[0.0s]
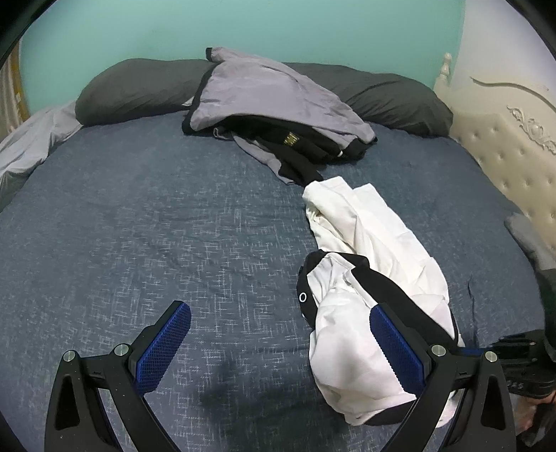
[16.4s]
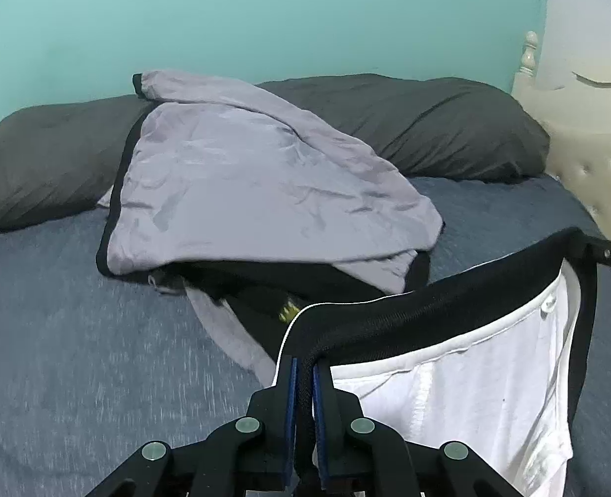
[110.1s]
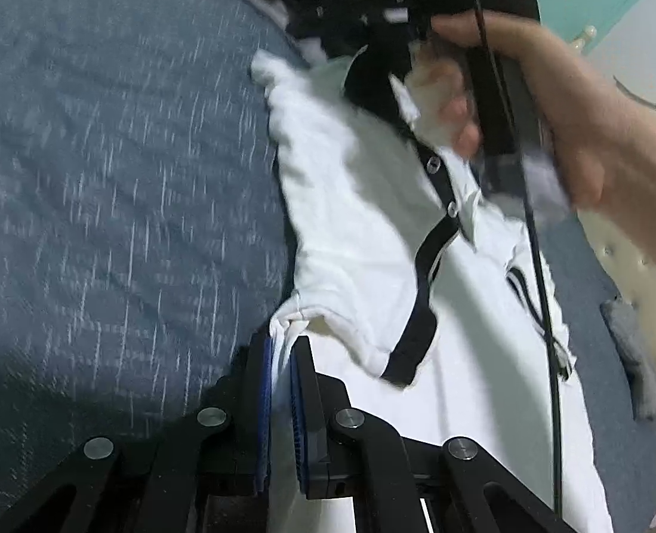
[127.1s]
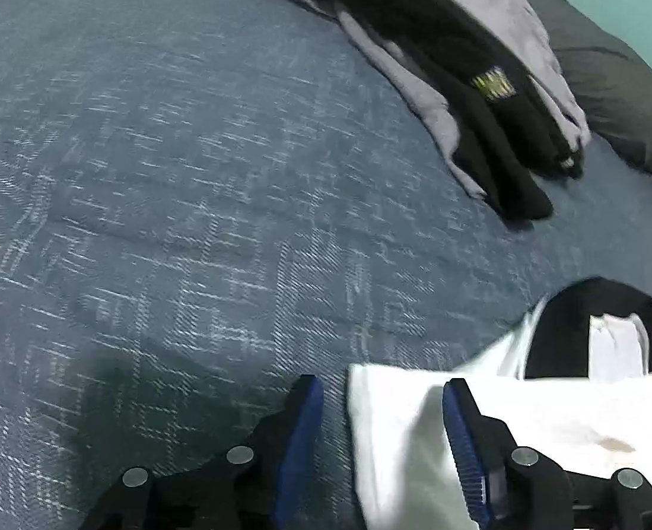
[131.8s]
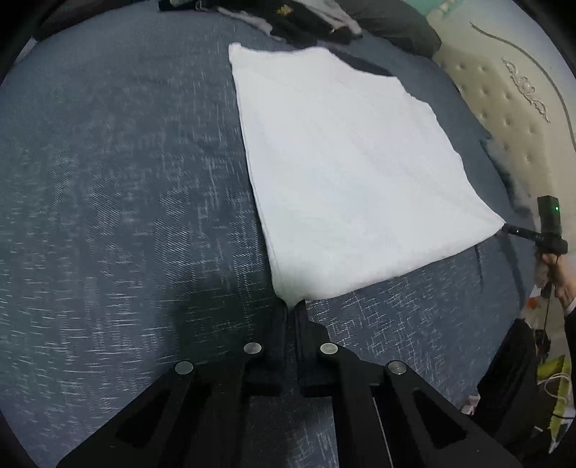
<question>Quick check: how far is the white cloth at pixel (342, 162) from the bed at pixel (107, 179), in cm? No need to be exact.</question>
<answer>21cm.</answer>
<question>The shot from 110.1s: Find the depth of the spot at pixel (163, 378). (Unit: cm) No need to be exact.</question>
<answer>12cm.</answer>
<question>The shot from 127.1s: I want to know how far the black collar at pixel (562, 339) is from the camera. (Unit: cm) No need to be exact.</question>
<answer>16cm.</answer>
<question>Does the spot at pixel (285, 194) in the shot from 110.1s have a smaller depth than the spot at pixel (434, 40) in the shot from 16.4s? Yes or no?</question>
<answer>Yes.</answer>
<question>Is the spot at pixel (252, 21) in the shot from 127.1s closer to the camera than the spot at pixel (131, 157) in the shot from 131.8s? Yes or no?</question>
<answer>No.</answer>
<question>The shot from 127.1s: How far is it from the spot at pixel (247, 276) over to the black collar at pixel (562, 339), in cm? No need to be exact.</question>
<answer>16cm.</answer>
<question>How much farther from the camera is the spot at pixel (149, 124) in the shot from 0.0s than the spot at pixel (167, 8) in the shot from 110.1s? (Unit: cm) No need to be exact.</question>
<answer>37cm.</answer>
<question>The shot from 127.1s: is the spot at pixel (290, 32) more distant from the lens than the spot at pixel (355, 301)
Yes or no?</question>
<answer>Yes.</answer>
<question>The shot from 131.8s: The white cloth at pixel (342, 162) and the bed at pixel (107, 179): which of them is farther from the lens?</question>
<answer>The white cloth.</answer>
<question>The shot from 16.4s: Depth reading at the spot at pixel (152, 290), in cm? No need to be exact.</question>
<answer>40cm.</answer>
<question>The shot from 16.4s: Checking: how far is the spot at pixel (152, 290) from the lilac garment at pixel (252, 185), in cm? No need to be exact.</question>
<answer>21cm.</answer>
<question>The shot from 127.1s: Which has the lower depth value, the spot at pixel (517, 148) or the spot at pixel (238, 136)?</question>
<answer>The spot at pixel (238, 136).</answer>
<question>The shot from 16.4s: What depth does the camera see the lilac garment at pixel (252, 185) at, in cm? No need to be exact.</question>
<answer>39cm.</answer>
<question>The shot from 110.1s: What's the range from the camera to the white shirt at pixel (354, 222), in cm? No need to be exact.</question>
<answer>19cm.</answer>
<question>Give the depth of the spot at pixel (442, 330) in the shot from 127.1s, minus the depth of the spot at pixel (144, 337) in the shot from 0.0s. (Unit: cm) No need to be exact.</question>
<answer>9cm.</answer>
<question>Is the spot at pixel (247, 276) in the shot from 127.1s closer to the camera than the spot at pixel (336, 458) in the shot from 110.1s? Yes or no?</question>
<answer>No.</answer>
